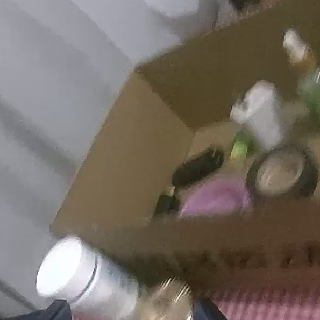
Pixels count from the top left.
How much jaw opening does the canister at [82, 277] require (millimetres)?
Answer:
Approximately 52mm.
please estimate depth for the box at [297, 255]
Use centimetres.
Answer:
Approximately 22.7cm.
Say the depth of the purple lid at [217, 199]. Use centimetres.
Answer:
Approximately 37.1cm.
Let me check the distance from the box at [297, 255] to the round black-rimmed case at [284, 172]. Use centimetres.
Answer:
Approximately 13.8cm.
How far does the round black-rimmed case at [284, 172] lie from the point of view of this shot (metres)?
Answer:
Approximately 0.345m.
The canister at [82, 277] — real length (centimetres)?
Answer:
Approximately 8.7cm.
